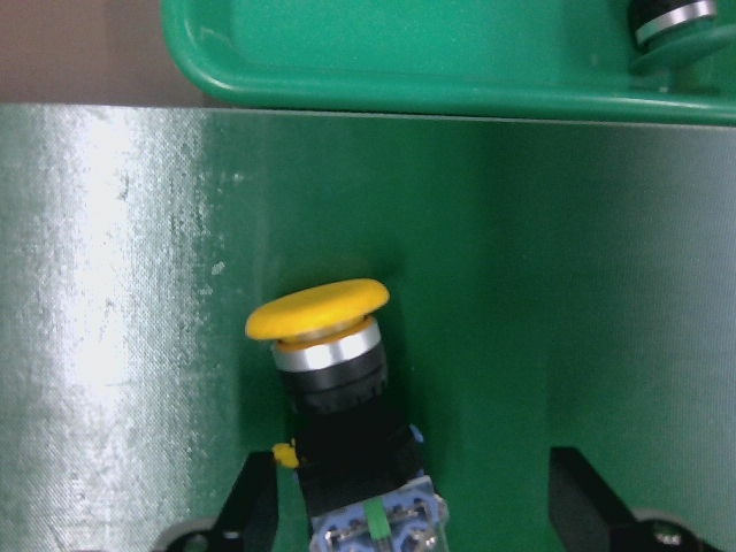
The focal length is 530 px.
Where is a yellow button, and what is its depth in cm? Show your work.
Location: (330, 305)
Edges: (246, 326), (388, 295)
Apparent size = sqrt((388 - 246)^2 + (326 - 295)^2) = 145 px
Physical size ≈ 4.0 cm
Depth = focal length * physical size / apparent size = 530 * 4.0 / 145 = 14.6 cm
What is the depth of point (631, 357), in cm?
17.3
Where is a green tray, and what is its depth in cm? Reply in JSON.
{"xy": [545, 60], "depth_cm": 22.8}
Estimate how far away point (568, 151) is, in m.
0.164
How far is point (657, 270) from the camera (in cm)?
17.1
